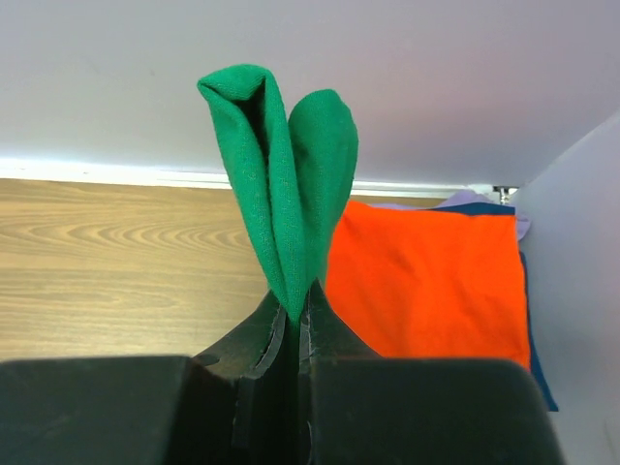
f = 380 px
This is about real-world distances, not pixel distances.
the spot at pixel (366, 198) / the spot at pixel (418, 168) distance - 2.7 inches
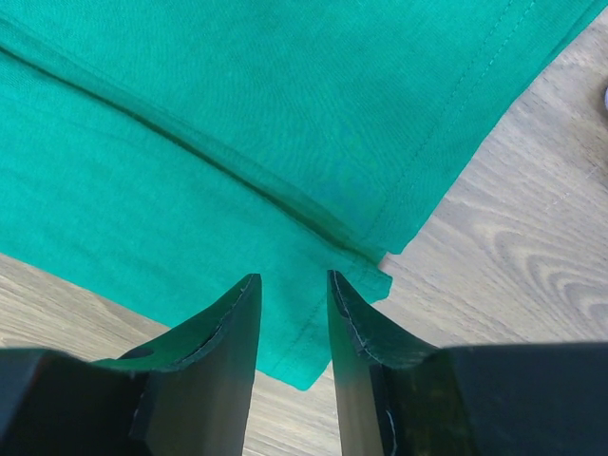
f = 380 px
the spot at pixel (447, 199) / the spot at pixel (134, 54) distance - 5.5 inches
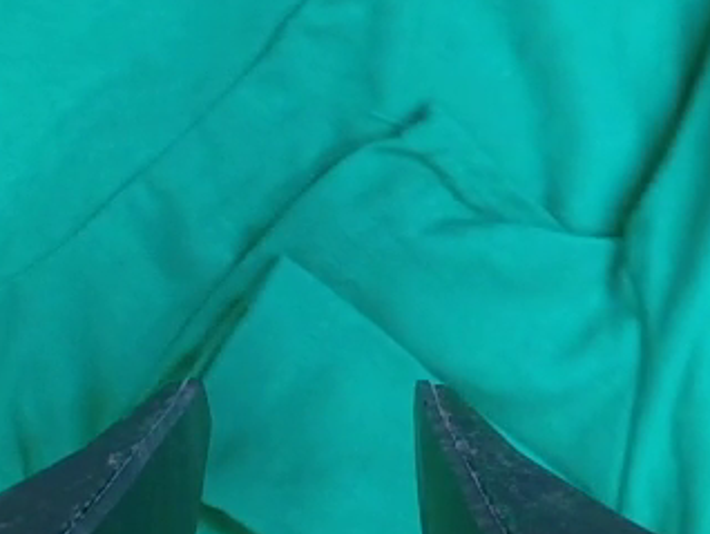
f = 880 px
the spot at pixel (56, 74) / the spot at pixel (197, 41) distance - 1.2 inches
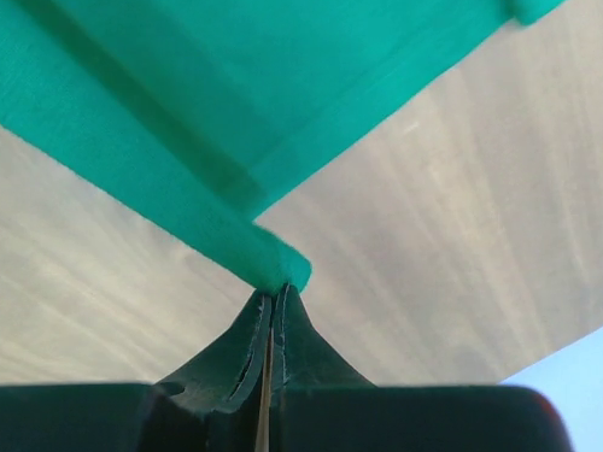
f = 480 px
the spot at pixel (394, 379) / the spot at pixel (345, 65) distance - 8.4 inches
